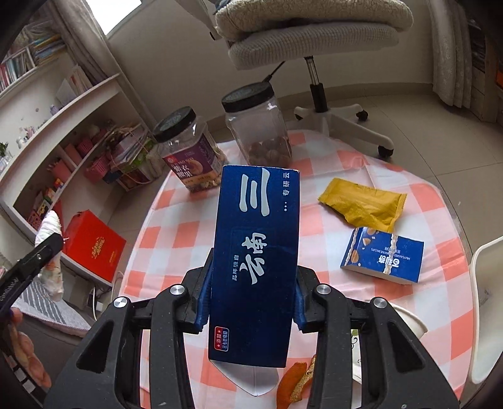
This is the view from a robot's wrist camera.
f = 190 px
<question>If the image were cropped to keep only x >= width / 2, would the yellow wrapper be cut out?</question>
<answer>no</answer>
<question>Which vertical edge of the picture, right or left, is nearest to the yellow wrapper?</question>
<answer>right</answer>
